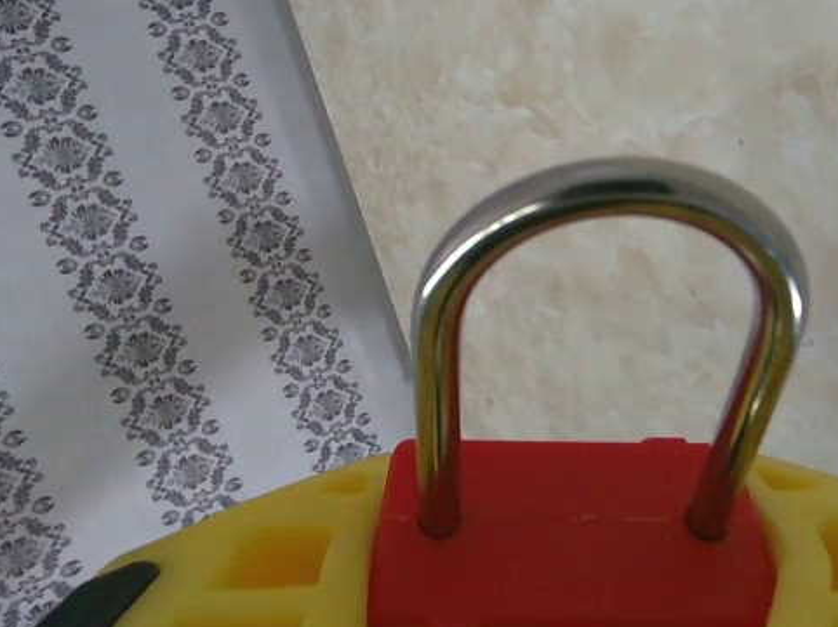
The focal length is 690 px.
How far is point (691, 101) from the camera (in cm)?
27.7
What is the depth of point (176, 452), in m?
0.608
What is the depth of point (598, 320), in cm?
38.0
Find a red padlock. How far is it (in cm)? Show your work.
Pixel: (578, 537)
Edge pixels: (417, 388), (763, 427)
Apparent span = √((763 - 417)² + (427 - 388)²) = 348 px
Physical span ≈ 3.3 cm
Distance from the camera = focal length · physical span / apparent span = 690 · 3.3 / 348 = 6.5 cm
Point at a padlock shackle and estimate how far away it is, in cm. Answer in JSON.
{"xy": [689, 195], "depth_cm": 5.3}
